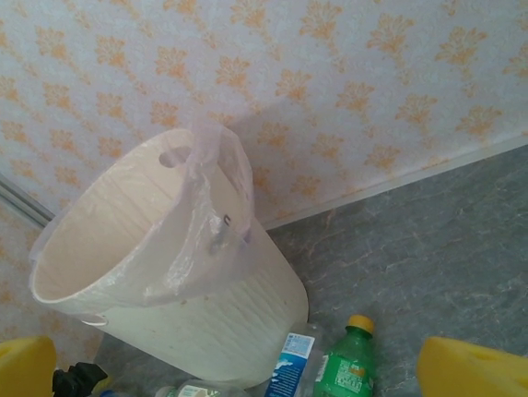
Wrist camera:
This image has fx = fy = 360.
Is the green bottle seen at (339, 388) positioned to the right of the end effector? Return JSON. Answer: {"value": true}
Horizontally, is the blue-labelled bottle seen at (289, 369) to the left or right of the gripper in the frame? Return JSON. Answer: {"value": "right"}
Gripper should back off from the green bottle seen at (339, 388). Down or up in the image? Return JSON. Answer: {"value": "up"}
